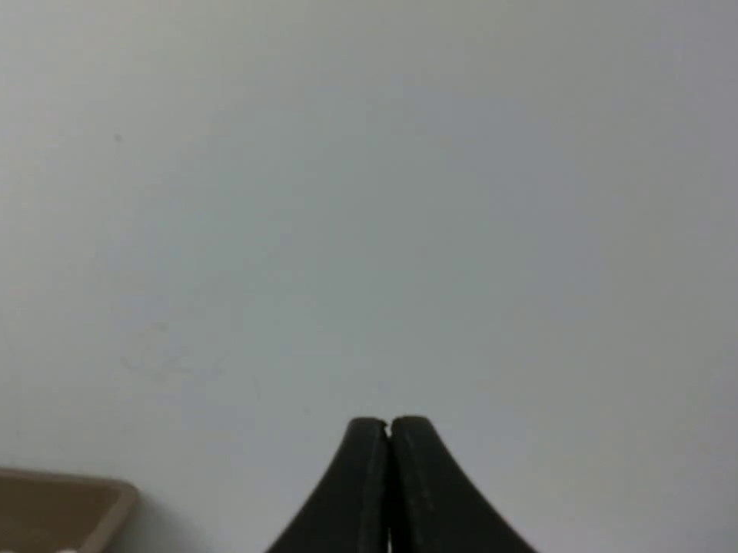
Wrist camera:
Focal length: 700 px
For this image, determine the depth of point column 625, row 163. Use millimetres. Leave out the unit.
584
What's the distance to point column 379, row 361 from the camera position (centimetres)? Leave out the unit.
60.5
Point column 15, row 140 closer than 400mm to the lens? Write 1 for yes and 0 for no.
0
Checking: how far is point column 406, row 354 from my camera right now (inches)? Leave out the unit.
23.8
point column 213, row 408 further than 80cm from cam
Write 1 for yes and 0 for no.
0
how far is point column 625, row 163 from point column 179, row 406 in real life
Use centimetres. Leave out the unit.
43.3
